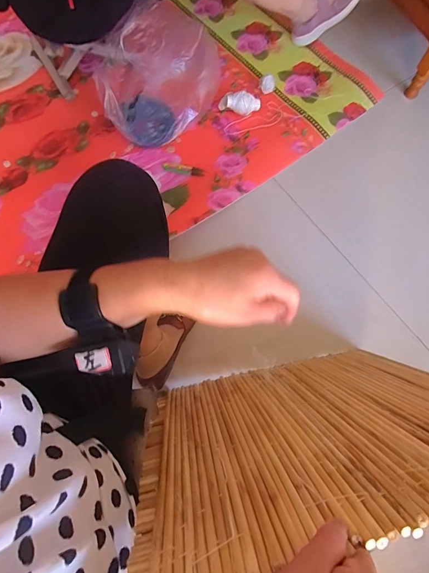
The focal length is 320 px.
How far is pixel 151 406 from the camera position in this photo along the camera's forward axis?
0.598 meters

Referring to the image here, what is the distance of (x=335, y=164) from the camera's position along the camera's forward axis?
0.918 m

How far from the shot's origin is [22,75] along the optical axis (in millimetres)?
1094

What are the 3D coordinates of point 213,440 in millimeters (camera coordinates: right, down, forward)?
(-2, 211, 432)

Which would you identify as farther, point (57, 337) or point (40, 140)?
point (40, 140)

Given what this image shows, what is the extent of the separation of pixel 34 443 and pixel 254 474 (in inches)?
8.78

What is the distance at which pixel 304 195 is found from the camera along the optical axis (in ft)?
2.893

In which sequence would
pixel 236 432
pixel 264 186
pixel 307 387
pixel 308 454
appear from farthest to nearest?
1. pixel 264 186
2. pixel 307 387
3. pixel 236 432
4. pixel 308 454

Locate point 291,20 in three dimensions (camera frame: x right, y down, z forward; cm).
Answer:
(25.0, -85.9, 101.7)

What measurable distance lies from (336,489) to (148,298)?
0.829ft

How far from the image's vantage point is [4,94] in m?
1.049

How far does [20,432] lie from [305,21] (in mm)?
1324

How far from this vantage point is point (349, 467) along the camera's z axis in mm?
328

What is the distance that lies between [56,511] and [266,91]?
1.137 meters

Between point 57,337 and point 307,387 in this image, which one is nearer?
point 57,337

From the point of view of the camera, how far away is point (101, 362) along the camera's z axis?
286mm

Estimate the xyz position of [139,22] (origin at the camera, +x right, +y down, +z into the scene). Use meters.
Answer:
(-0.209, -0.736, 0.886)

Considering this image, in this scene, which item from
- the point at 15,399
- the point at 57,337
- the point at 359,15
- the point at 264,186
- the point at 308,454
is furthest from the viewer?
the point at 359,15

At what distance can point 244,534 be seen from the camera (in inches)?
10.54

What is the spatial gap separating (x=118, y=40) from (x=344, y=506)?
1186 millimetres

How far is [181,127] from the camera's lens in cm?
94.0

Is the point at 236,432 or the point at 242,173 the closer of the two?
the point at 236,432

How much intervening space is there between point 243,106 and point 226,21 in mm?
494
